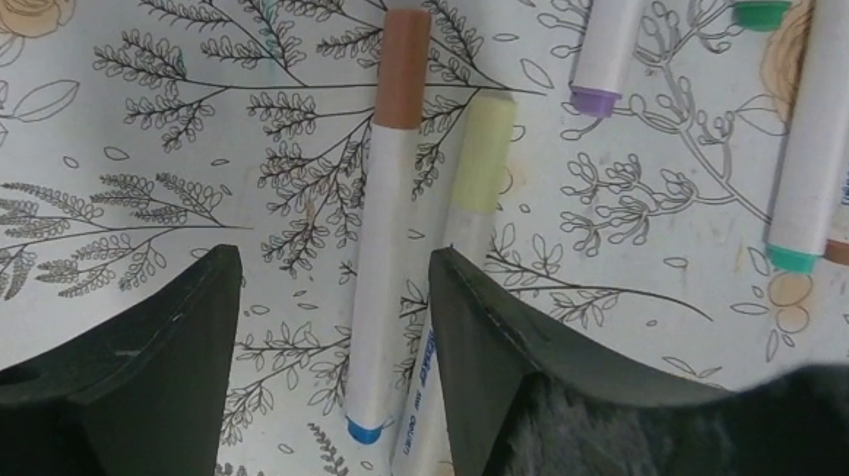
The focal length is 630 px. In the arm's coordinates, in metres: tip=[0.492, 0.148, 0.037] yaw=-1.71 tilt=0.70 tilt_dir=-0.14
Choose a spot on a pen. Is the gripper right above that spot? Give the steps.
Pen: at (406, 22)
Spot straight below the gripper: (336, 229)
Error right in the picture ~ 0.018 m
Error up in the picture ~ 0.056 m
Picture right, in the arm's axes = (cos(yaw), sin(yaw)) = (cos(-1.71), sin(-1.71)) = (-0.139, -0.990)
Picture up, in the arm's axes = (-sin(yaw), cos(yaw)) = (0.990, -0.139)
Move = error right * picture right + error up * picture up = 0.018 * (-0.139, -0.990) + 0.056 * (0.990, -0.139) = (0.053, -0.026) m
Goal = tip + move = (0.492, 0.148) + (0.053, -0.026) = (0.545, 0.122) m
Distance to move = sqrt(0.053**2 + (-0.026)**2) = 0.059 m
Lined up (within 0.02 m)? 0.059 >= 0.02, so no
